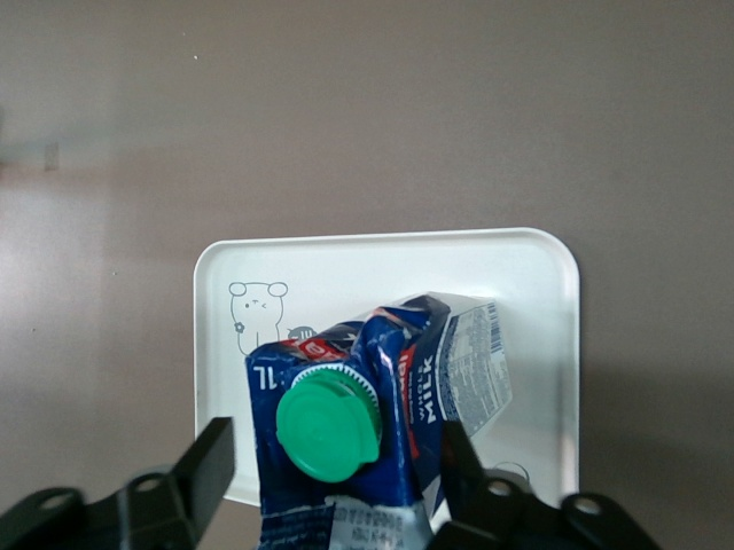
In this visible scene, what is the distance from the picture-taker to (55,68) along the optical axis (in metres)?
0.482

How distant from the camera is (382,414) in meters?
0.129

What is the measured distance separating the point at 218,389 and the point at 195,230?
0.144 m

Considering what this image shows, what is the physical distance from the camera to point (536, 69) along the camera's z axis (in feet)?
0.962

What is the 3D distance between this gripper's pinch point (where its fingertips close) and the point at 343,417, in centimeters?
4.4

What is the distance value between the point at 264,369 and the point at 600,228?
0.756 ft

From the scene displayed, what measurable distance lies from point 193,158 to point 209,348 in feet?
0.572

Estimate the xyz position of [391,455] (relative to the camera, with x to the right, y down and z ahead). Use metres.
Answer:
(0.006, 0.050, 0.124)

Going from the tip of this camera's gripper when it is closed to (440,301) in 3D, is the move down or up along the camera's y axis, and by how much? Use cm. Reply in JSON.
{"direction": "up", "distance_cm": 4.8}

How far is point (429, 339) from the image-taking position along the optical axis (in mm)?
192

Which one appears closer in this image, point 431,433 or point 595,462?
point 431,433

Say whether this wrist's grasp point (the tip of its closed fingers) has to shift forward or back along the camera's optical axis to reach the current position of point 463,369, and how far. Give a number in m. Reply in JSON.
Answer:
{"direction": "forward", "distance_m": 0.074}

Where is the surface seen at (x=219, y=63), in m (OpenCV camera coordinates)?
(-0.135, -0.191, 0.395)

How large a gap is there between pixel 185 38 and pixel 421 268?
0.315m

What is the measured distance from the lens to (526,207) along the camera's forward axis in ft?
0.967

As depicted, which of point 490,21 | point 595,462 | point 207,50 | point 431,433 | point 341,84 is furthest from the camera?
point 207,50

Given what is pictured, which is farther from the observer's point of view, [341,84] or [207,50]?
[207,50]

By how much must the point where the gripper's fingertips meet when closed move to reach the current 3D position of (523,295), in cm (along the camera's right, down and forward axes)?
(11.2, -4.8, 12.7)

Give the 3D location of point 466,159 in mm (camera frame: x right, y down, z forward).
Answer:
(67, -82, 310)

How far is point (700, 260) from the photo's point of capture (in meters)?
0.258

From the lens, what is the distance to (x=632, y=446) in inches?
10.63

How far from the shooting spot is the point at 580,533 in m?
0.094

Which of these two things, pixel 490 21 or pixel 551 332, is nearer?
pixel 551 332

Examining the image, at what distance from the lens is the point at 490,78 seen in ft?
1.000

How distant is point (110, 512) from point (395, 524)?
0.072 meters

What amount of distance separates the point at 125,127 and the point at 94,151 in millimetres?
49

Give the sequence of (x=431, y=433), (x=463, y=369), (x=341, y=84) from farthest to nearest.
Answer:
(x=341, y=84)
(x=463, y=369)
(x=431, y=433)
